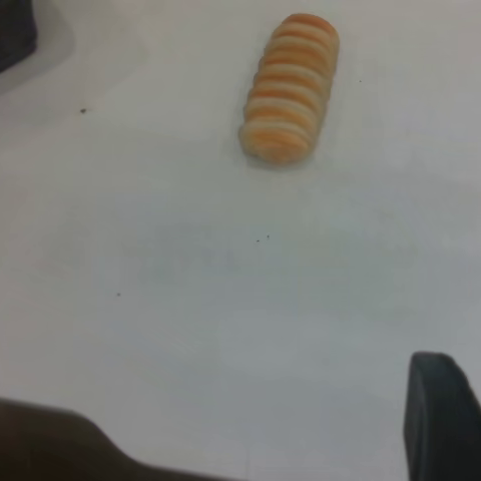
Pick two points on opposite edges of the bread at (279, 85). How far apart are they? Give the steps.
Real span ≈ 6.4 cm
Endpoints: (253, 78), (328, 100)
Span in the image = sqrt((328 - 253)^2 + (100 - 78)^2) = 78 px
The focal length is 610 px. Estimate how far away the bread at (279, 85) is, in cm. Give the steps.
Depth = focal length * real span / span in the image = 610 * 6.4 / 78 = 50.1 cm
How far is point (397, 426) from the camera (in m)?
0.411
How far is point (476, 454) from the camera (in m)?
0.089
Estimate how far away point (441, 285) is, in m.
0.457
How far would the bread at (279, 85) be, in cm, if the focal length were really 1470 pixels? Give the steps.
Depth = focal length * real span / span in the image = 1470 * 6.4 / 78 = 120.6 cm
